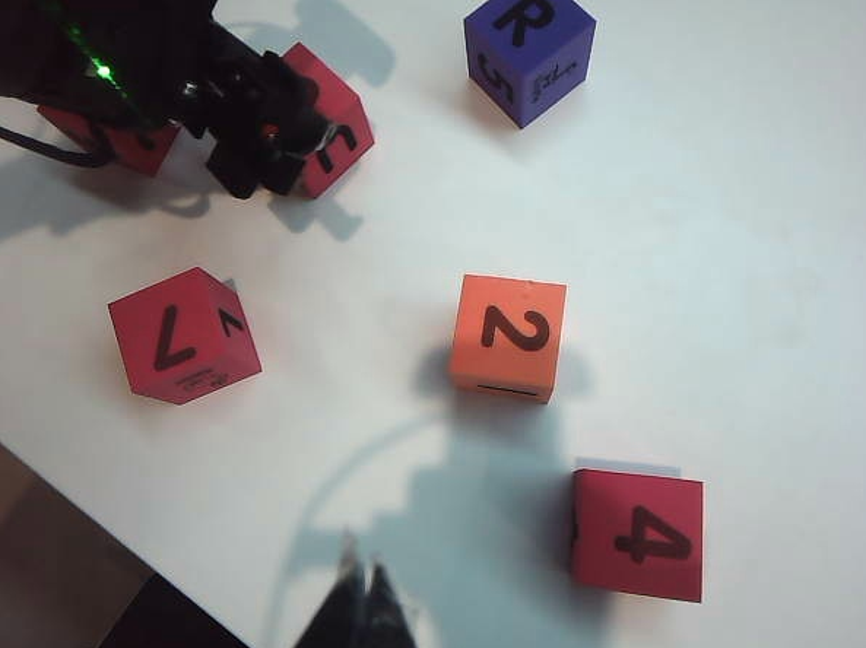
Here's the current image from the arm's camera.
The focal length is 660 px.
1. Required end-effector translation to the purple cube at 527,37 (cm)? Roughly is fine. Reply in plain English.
6 cm right, 3 cm up and 32 cm forward in the gripper frame.
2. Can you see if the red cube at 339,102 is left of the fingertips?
Yes
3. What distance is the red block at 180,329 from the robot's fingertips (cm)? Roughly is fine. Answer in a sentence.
That's about 27 cm.
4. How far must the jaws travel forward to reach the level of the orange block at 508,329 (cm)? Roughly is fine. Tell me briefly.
21 cm along the approach axis.
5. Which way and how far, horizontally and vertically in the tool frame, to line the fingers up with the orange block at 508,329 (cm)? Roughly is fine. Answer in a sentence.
To center the orange block at 508,329 on the tool axis, the gripper moves 4 cm right and 9 cm down.
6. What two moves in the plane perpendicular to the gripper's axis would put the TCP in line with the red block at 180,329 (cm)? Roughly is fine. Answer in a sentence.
Aligning the claw with the red block at 180,329 in the gripper's frame takes 12 cm left and 10 cm down.
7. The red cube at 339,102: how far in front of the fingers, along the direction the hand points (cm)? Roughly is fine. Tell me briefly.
Around 30 cm to go.
